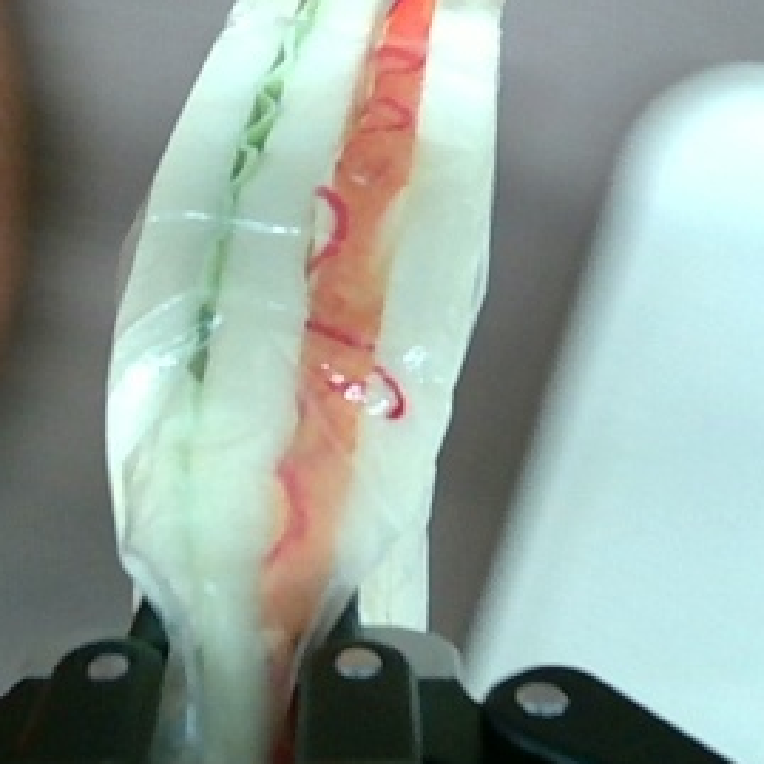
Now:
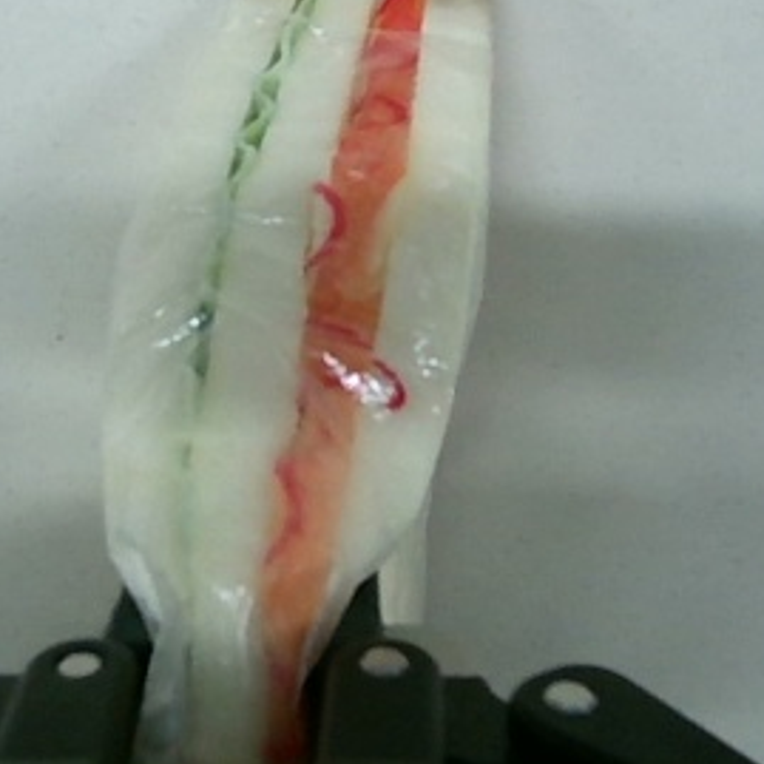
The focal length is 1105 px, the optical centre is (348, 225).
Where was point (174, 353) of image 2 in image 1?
moved
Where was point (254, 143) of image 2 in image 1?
moved
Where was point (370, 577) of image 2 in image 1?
on the gripper
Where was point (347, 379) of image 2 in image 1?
moved
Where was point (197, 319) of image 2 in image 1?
moved
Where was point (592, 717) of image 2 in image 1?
on the gripper
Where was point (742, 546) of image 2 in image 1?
out of view
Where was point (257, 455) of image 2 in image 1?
moved
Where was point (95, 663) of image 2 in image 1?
on the gripper
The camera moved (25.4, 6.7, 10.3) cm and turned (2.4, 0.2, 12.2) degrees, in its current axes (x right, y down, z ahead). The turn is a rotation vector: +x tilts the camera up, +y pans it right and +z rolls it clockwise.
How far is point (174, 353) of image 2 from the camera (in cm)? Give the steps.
Same point in image 1: it moved, so can't triangulate
Estimated depth ~ 13.8 cm
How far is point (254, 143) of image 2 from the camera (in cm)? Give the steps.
Same point in image 1: it moved, so can't triangulate
Estimated depth ~ 15.7 cm
